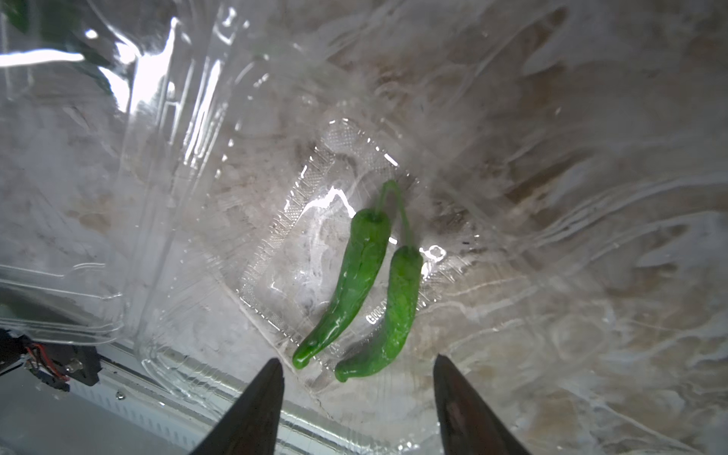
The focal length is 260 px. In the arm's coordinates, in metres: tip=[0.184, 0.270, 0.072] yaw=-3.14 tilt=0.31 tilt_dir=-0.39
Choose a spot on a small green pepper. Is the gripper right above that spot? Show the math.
Small green pepper: pixel (377, 354)
Going straight down, the gripper lands at: (388, 286)
Error right in the image ≈ -0.002 m
Error up in the image ≈ -0.034 m
Image right, in the arm's axes = (cos(yaw), sin(yaw)) = (cos(-3.14), sin(-3.14)) = (-1.000, -0.002)
Image up, in the arm's axes = (-sin(yaw), cos(yaw)) = (0.002, -1.000)
Move = error right × image right + error up × image up = -0.002 × (-1.000, -0.002) + (-0.034) × (0.002, -1.000) = (0.002, 0.034) m
Target = tip + move = (0.184, 0.270) + (0.002, 0.034) = (0.186, 0.304) m
Distance to move = √(0.002² + 0.034²) = 0.034 m
Lined up (within 0.02 m)? 0.034 ≥ 0.02, so no
